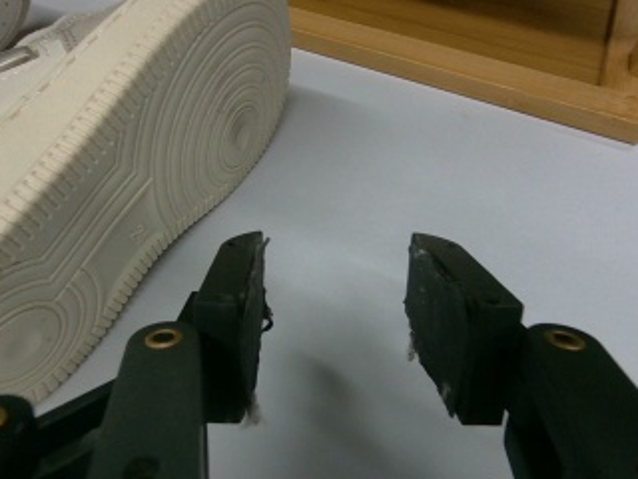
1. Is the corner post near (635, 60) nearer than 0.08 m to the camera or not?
no
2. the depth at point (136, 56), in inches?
~4.0 in
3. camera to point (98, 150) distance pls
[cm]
~10.0 cm
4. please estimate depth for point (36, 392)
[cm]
~11.4 cm
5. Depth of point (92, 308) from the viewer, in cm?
~12.1 cm
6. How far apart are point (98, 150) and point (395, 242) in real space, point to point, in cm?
~9.9 cm
